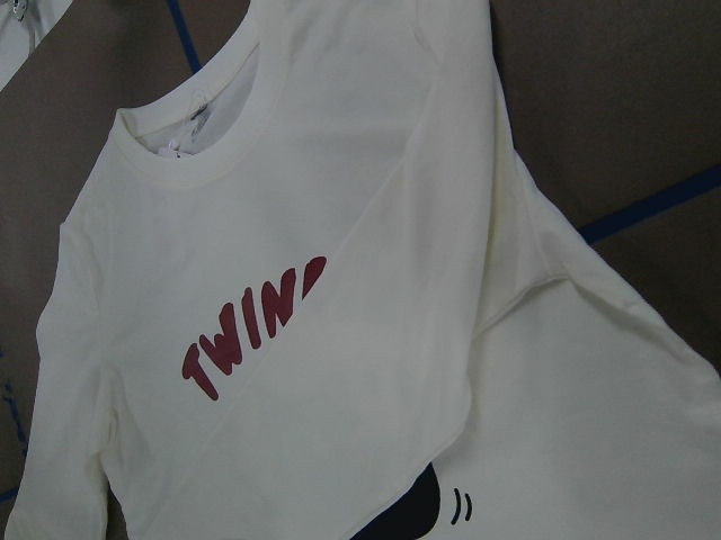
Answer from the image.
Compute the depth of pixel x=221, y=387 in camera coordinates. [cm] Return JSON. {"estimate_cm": 41.5}
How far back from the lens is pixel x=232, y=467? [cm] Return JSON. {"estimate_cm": 41.1}
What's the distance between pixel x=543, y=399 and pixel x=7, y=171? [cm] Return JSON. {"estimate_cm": 57.8}
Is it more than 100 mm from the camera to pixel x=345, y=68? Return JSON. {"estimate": true}
